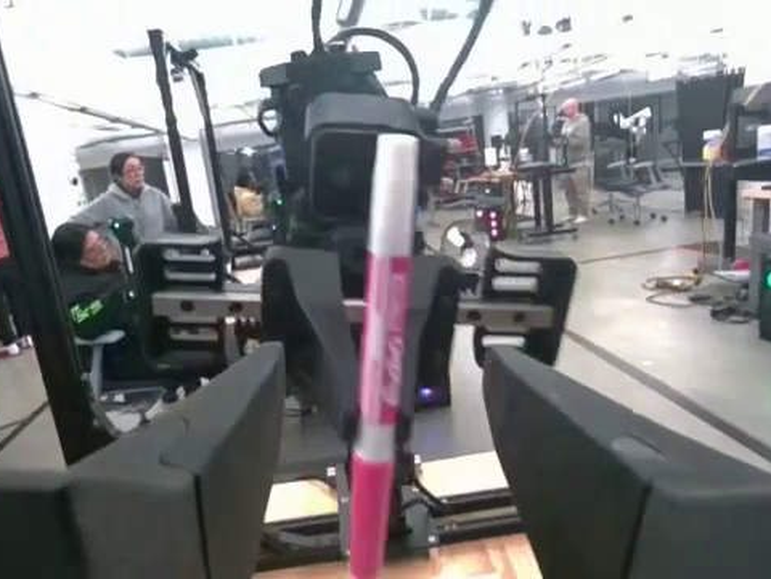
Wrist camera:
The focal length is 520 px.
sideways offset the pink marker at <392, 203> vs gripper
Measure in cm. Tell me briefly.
About 0.5 cm to the right, I think.

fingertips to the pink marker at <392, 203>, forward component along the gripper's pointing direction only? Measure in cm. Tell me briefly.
Looks like 4.2 cm.

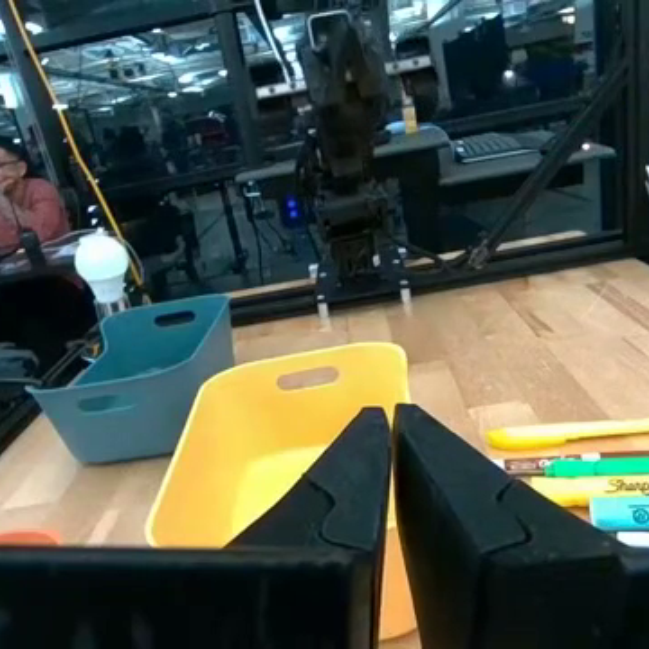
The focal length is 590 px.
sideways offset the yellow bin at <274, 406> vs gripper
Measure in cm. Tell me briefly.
About 5.9 cm to the left, I think.

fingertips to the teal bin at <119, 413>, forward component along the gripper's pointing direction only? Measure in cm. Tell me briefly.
Looks like 31.6 cm.

